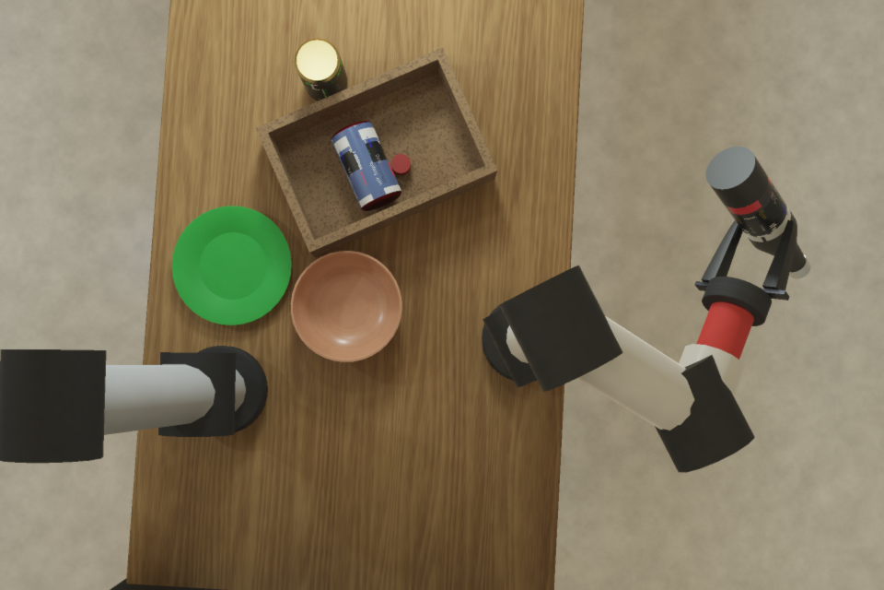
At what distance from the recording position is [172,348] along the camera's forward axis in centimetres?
160.1

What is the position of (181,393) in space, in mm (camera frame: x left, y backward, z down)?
(317, -1282, 119)

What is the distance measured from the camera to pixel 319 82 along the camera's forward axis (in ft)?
4.938

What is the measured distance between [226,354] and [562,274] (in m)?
0.516

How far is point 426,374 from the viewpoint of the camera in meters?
1.598

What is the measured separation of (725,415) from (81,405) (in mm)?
687

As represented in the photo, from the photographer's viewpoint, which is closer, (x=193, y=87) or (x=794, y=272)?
(x=794, y=272)

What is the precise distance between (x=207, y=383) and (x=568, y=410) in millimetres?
1278

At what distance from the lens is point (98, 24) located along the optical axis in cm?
254.4

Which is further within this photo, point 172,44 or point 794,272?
point 172,44

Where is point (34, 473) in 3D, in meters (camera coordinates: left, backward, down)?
(0.959, -2.478, 0.419)

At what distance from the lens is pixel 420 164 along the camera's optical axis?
1615mm

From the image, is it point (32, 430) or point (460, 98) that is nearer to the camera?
point (32, 430)

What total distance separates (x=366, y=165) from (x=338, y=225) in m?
0.115

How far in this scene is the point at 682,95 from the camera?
8.299 ft

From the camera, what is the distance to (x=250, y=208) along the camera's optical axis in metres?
1.599

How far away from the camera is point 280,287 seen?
5.226ft
